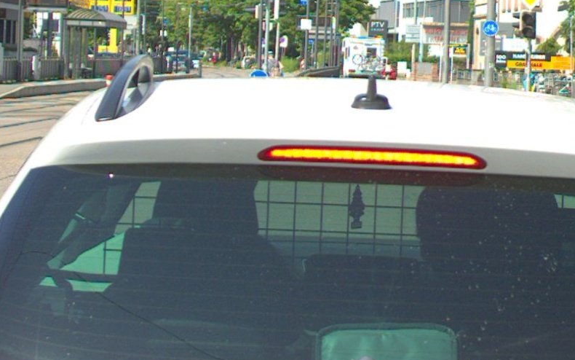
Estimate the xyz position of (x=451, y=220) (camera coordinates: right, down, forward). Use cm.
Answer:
(26, 6, 392)

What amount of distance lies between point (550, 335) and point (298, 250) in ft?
1.37

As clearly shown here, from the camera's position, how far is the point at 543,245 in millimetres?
3751

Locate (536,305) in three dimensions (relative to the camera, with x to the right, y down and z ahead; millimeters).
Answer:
(380, 191, 3808)

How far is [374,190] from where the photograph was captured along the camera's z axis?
3.96m

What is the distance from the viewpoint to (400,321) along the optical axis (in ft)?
12.3

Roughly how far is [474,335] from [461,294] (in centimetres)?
14

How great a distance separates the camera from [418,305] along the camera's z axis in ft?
12.5

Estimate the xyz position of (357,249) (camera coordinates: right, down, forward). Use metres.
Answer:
(0.11, 0.11, 3.91)

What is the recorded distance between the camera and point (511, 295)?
12.8 ft

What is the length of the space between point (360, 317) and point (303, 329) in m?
0.11

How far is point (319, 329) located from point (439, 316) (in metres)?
0.20

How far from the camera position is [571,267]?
3.89 metres

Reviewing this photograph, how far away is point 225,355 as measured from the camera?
369 centimetres

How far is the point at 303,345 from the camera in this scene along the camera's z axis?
3.72 meters

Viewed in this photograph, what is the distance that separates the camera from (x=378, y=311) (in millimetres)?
3726

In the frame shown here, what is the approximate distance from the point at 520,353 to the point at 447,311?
23cm

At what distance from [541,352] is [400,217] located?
15.9 inches
